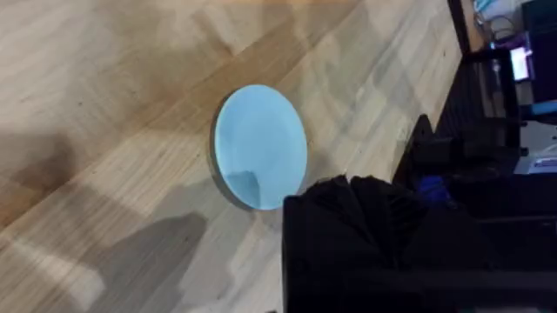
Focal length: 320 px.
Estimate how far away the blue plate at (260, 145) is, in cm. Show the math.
Real size ≈ 11.3 cm
Edge pixels: (258, 84), (258, 209)
Apparent size = 209 - 84 = 125 px
Depth = focal length × real size / apparent size = 320 × 11.3 / 125 = 28.9 cm
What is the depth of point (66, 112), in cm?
18.6
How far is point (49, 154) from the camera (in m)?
0.178
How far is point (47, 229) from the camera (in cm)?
17.4
